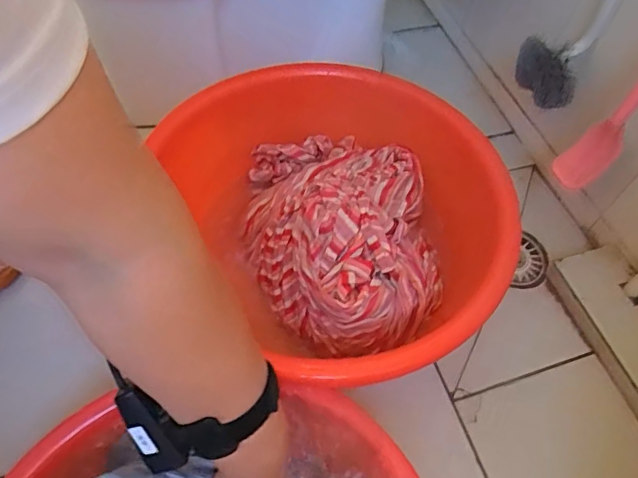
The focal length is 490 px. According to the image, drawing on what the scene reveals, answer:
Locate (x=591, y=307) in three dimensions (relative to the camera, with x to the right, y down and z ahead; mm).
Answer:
(353, 89, 623)

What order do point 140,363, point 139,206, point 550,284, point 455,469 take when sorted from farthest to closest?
point 550,284
point 455,469
point 140,363
point 139,206

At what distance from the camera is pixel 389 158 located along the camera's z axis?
2.187ft

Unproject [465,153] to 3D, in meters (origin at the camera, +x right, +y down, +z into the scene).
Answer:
(0.186, -0.109, 0.616)

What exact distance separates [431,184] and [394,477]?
1.283ft

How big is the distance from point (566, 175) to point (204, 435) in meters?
0.550

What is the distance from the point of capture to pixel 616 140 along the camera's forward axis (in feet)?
1.910

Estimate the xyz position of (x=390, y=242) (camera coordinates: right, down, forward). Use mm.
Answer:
(80, 4, 544)

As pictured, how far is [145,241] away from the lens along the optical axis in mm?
238

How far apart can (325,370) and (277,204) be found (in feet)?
0.855

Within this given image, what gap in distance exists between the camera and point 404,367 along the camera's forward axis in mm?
443

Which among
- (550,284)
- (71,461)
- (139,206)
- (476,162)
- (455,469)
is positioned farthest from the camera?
(550,284)

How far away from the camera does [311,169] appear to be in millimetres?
638

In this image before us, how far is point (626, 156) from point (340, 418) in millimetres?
512

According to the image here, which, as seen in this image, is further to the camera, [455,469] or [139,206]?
[455,469]

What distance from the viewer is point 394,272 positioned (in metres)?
0.536

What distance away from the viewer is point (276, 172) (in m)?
0.696

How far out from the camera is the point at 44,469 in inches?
16.49

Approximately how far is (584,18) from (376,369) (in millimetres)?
681

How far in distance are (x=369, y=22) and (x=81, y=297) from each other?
28.60 inches

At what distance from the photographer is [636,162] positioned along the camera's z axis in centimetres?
62.2

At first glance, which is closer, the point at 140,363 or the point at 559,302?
the point at 140,363

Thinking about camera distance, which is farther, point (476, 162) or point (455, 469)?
point (476, 162)
